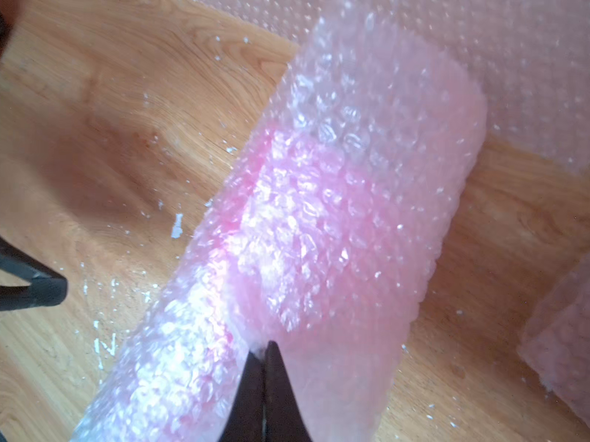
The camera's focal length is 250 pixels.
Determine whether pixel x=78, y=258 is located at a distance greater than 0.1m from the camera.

yes

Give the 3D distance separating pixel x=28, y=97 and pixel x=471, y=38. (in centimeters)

40.8cm

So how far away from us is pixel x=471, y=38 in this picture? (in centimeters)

18.3cm

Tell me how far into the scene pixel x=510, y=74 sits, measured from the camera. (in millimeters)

180mm

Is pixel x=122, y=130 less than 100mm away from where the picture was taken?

no

